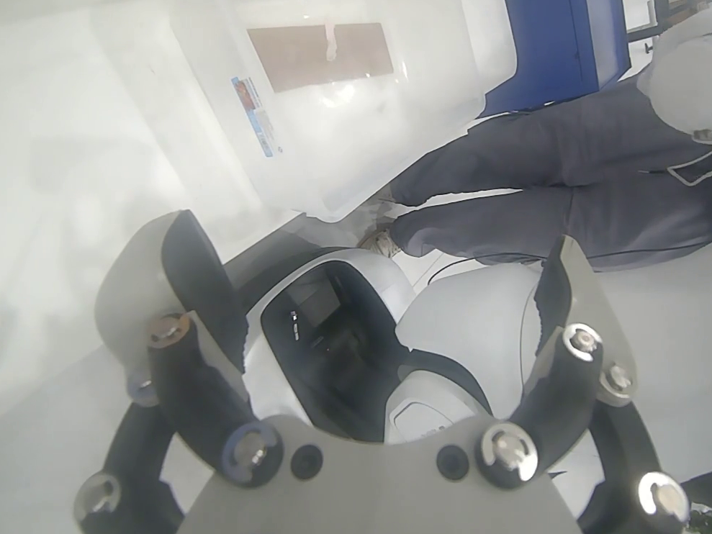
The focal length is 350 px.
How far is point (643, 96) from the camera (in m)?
0.651
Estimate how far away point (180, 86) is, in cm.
26.8
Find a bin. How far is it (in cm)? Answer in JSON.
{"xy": [227, 82], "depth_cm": 24.8}
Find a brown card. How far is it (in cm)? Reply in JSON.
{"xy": [320, 56], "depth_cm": 36.9}
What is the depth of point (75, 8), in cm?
21.8
